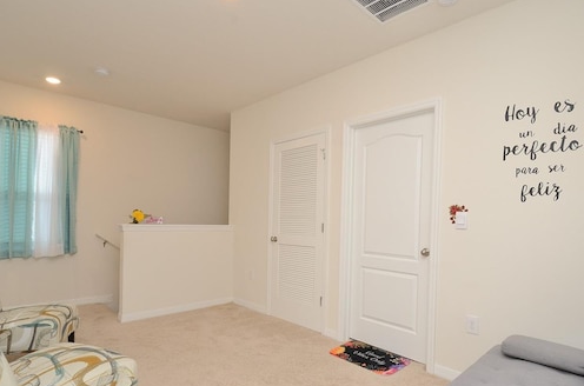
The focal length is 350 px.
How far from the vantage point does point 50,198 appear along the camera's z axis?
415cm

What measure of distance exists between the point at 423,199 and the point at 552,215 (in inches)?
33.6

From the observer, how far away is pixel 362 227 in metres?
3.14

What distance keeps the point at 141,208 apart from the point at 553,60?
4.72 metres

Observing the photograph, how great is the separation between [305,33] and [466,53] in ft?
3.80

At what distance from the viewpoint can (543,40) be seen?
2141mm

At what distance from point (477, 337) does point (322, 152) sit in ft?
6.69

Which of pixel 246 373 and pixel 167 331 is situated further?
pixel 167 331

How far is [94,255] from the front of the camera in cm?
455

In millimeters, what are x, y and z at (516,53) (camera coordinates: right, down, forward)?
(1419, -878, 2244)

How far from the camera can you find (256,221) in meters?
4.28

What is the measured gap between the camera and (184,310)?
4.11 metres

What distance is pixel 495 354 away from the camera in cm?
186

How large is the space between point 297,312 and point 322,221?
3.34 feet

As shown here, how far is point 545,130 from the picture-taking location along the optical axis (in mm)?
2094

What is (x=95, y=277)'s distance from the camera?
179 inches

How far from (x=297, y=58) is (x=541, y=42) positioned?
1779 mm

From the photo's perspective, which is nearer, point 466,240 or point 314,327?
point 466,240

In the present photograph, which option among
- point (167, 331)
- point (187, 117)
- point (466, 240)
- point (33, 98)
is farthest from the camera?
point (187, 117)

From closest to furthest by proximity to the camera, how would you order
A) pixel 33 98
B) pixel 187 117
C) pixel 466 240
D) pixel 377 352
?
pixel 466 240
pixel 377 352
pixel 33 98
pixel 187 117

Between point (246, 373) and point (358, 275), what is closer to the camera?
point (246, 373)

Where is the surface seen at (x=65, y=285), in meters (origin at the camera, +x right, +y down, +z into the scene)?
(-2.72, 1.12, 4.30)

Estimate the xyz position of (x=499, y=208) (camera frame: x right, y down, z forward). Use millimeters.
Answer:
(1336, 104, 2236)
